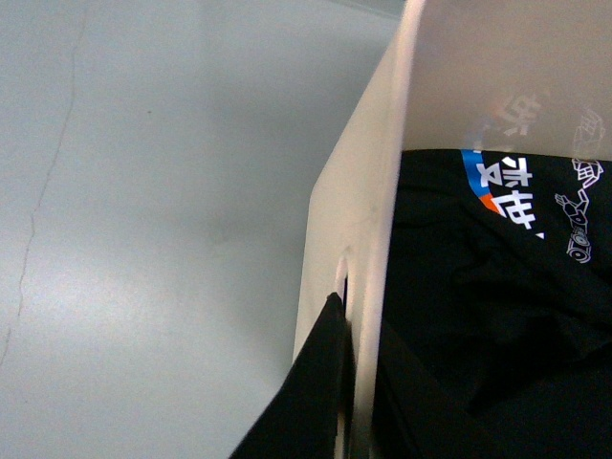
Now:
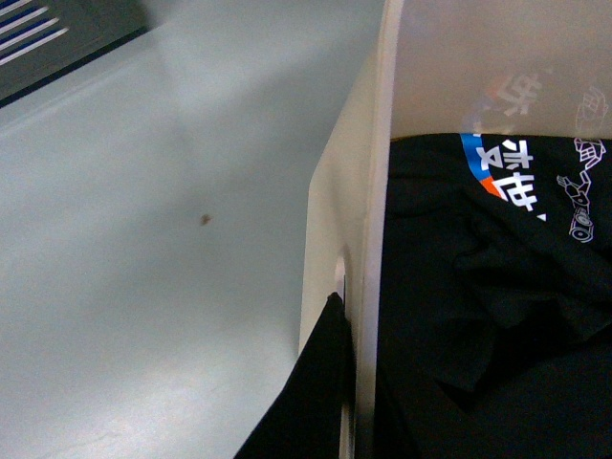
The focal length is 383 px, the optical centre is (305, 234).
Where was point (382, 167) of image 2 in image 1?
moved
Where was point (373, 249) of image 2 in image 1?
moved
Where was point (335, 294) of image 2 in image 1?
on the gripper
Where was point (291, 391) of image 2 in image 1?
on the gripper
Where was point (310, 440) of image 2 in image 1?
on the gripper
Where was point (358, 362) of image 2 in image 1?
on the gripper
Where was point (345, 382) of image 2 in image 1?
on the gripper
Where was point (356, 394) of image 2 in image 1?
on the gripper
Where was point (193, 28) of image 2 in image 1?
out of view
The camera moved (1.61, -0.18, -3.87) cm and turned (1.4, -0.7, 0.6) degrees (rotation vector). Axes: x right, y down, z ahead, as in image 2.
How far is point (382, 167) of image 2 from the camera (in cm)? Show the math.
Match in image 1: it moved, so can't triangulate
Estimated depth: about 7.2 cm
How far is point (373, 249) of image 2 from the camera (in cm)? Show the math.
Match in image 1: it moved, so can't triangulate
Estimated depth: about 7.2 cm
